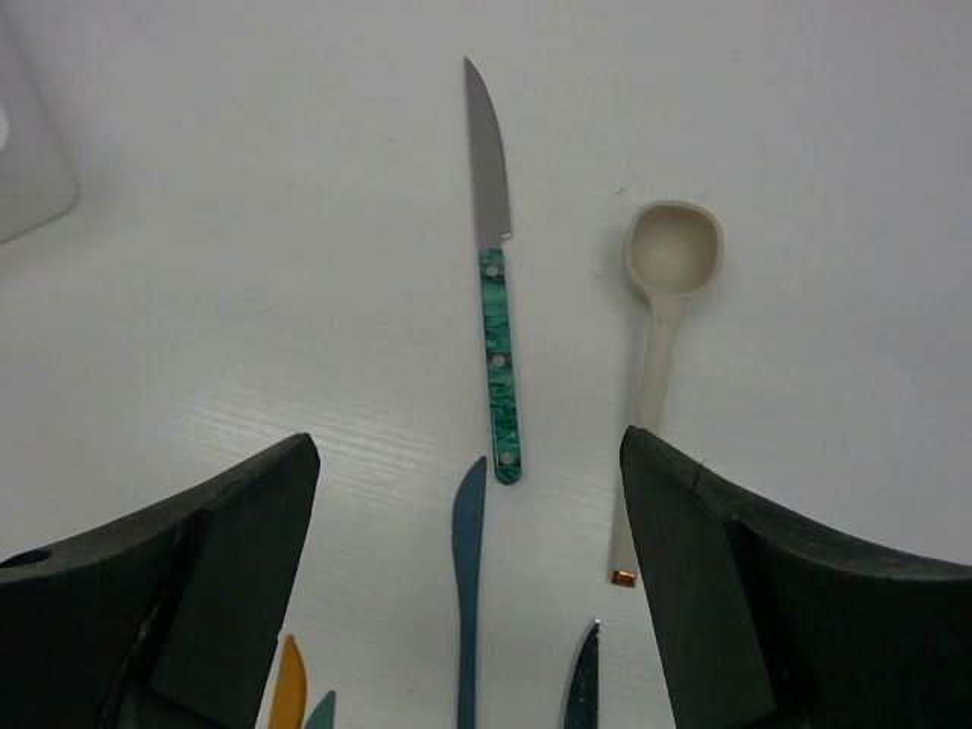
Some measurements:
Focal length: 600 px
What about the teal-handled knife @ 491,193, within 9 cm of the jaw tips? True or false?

False.

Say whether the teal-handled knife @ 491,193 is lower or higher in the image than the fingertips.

Higher.

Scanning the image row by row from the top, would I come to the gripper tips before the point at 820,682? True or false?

True.

